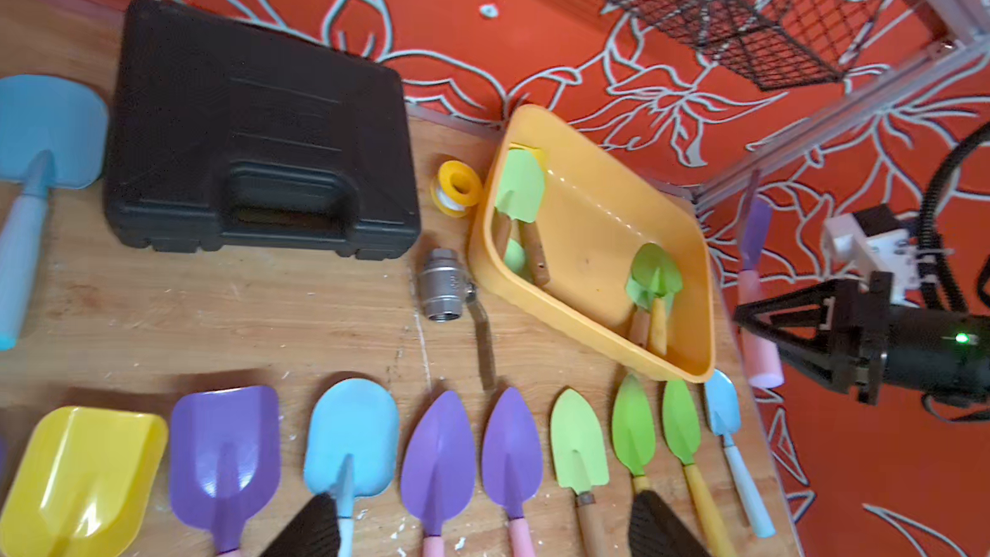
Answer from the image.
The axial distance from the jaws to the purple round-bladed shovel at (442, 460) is 21.3 centimeters.
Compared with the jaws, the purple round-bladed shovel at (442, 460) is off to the left.
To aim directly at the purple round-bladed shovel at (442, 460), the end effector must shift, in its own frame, down.
